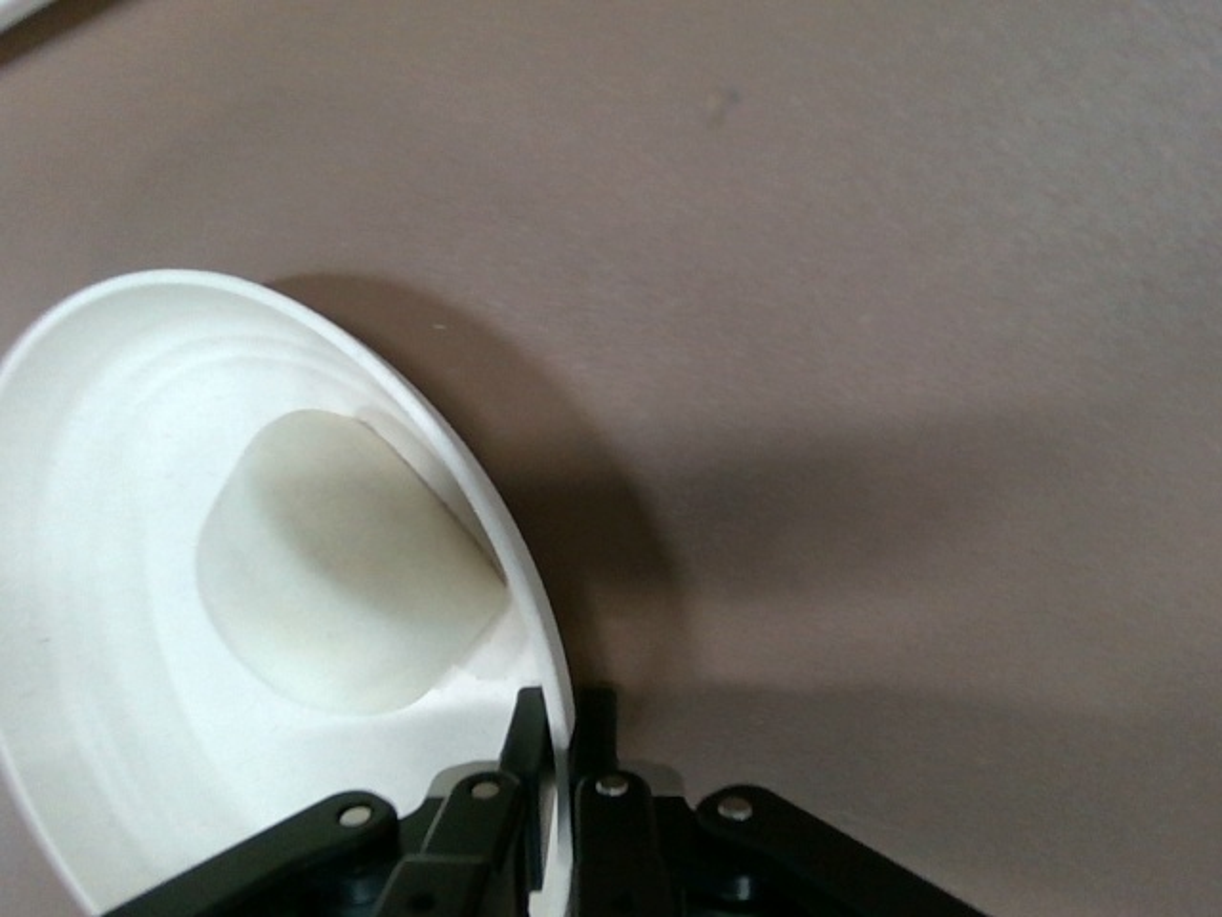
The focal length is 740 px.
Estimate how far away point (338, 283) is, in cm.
17.1
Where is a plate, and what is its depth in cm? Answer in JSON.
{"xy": [115, 575], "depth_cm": 21.7}
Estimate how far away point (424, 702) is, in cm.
18.3
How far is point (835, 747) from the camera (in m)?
0.143
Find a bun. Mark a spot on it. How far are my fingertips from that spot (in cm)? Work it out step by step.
Where the fingertips would meet: at (567, 730), depth ≈ 16.4 cm
Bun: at (344, 575), depth ≈ 16.1 cm
Ahead = object depth - fingertip depth = 16.1 - 16.4 = -0.3 cm
Right of the fingertips ≈ -4.8 cm
Down from the fingertips ≈ -3.5 cm
Straight-line distance = √(ahead² + right² + down²) = √((-0.3)² + (-4.8)² + (-3.5)²) = 5.9 cm
